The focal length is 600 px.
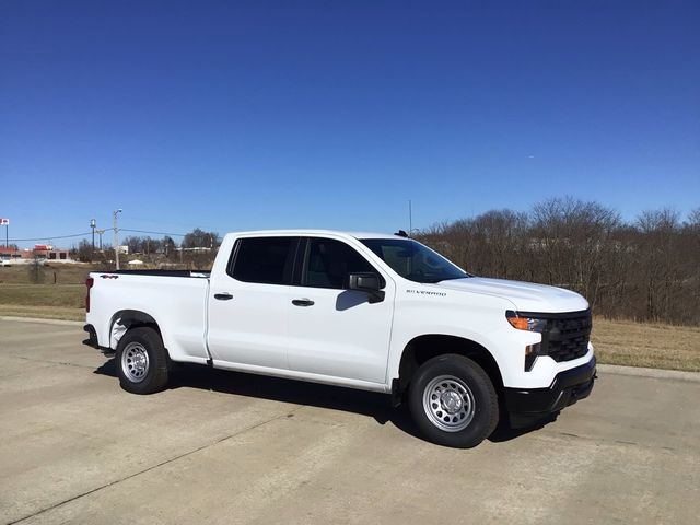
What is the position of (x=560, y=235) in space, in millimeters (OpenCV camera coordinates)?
(9822, -1250, 27766)

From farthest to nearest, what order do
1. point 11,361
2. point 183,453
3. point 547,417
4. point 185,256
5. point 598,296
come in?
point 185,256
point 598,296
point 11,361
point 547,417
point 183,453

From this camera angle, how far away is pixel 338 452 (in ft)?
17.0

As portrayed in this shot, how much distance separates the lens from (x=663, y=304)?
26312mm

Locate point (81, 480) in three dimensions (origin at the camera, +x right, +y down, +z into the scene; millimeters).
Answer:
(-2042, 1660, 4527)

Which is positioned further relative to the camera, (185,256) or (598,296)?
(185,256)

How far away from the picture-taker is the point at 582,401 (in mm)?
6832

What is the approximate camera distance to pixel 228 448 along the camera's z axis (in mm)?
5258

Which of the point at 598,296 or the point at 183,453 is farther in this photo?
the point at 598,296

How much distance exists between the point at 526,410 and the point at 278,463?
212 cm

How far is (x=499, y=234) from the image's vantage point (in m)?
28.8

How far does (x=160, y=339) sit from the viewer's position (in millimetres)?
7203

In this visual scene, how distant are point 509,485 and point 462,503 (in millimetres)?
516

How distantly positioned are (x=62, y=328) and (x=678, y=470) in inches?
498

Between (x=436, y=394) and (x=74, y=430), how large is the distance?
3.51 meters

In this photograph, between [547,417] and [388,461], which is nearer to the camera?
[388,461]

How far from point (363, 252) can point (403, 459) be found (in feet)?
6.69

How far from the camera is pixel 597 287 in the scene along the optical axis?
88.4 ft

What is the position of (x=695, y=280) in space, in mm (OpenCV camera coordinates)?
(15083, 789, 26016)

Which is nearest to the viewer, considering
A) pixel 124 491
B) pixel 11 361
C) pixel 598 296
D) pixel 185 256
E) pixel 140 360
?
pixel 124 491

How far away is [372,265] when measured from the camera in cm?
585

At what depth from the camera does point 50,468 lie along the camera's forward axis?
4.79 m

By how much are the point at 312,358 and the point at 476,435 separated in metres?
1.78
